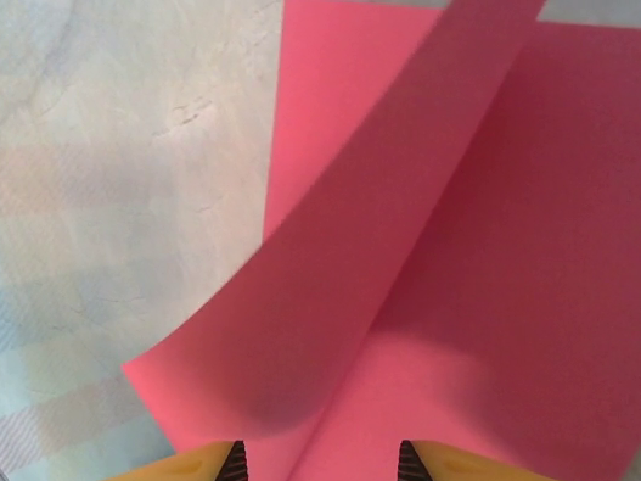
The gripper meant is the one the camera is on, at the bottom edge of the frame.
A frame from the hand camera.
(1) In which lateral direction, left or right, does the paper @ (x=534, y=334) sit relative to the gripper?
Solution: From what I can see, right.
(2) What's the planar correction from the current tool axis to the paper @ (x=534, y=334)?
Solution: Go 0.039 meters right and 0.026 meters up.
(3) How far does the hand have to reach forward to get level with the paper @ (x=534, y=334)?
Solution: It's 0.007 meters.
